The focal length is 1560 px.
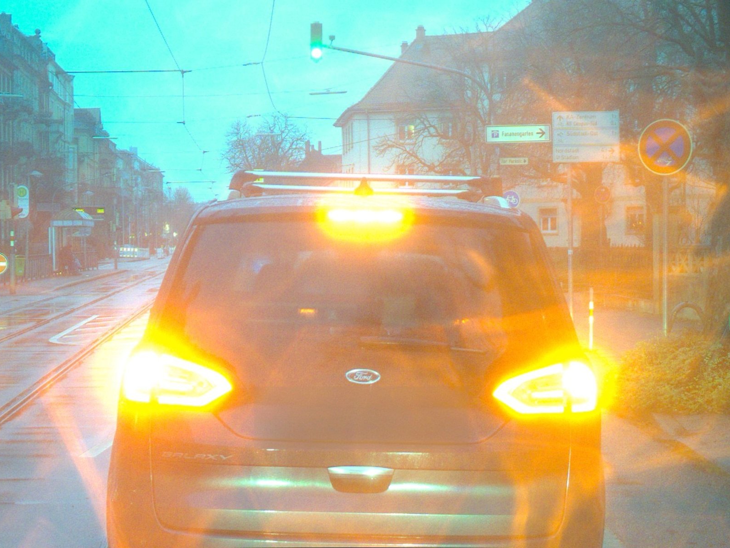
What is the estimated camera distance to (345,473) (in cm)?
515

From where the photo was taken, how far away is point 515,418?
17.3ft

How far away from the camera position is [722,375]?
14.7 metres

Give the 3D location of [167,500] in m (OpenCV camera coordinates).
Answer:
(-0.66, 0.75, 5.20)

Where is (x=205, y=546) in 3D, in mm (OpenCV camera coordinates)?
(-523, 887, 5124)

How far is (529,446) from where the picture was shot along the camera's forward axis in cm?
518

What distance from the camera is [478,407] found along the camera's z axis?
532cm

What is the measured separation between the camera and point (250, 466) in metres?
5.13

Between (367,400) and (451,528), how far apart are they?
0.50 meters

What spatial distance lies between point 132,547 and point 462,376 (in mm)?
1243

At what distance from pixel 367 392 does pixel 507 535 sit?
651 millimetres

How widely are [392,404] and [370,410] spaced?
0.25 feet

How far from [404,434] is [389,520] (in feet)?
0.94

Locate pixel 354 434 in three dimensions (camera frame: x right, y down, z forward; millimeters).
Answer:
(-35, 528, 5172)

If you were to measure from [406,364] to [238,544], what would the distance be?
0.81 metres

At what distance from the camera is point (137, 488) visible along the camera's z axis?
5.21m

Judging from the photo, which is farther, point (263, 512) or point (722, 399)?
point (722, 399)

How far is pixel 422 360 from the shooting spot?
5.18m

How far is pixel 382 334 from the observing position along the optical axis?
521cm

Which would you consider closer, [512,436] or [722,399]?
[512,436]

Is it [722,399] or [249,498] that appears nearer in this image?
[249,498]
